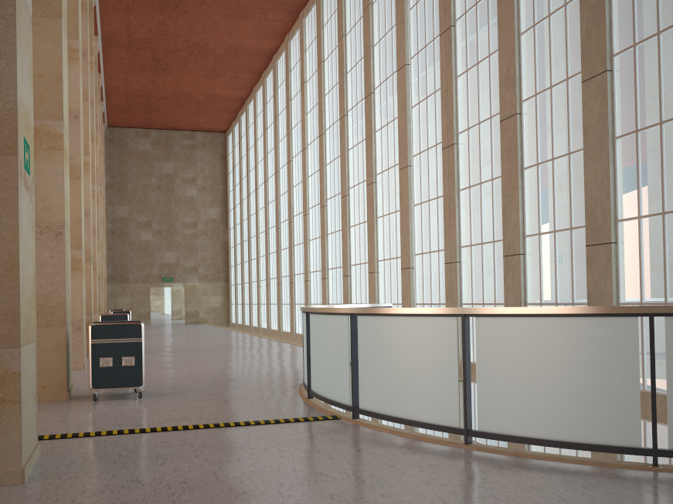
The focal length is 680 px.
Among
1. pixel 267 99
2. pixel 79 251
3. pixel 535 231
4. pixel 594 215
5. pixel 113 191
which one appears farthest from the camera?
pixel 113 191

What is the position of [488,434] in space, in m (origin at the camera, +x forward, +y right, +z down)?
(8.43, 1.89, 2.27)

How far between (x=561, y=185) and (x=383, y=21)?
43.0ft

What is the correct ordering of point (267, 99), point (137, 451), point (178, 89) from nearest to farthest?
point (137, 451) < point (267, 99) < point (178, 89)

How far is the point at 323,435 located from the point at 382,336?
1.68 m

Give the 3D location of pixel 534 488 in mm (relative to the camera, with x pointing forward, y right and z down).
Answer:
(6688, 1953, 2334)

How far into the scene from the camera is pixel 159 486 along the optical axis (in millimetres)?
6903

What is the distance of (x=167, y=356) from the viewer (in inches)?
938

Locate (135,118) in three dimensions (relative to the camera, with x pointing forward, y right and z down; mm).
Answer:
(57110, -16715, -11096)

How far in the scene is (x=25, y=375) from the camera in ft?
24.7

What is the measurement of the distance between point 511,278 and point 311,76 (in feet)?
71.3

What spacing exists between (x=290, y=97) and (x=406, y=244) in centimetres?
1893

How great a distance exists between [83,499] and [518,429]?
4970mm

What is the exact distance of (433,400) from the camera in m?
9.10

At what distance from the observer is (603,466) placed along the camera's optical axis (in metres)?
7.51

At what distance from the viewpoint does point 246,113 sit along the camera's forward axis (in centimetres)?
5268

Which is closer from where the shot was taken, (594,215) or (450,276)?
(594,215)

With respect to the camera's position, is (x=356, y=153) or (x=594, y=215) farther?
(x=356, y=153)

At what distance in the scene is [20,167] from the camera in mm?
7479

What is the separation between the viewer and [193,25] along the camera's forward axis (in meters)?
38.6

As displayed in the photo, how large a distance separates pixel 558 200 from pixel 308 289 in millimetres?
21206

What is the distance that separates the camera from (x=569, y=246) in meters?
15.5

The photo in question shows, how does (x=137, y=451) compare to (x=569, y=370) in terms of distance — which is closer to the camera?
(x=569, y=370)
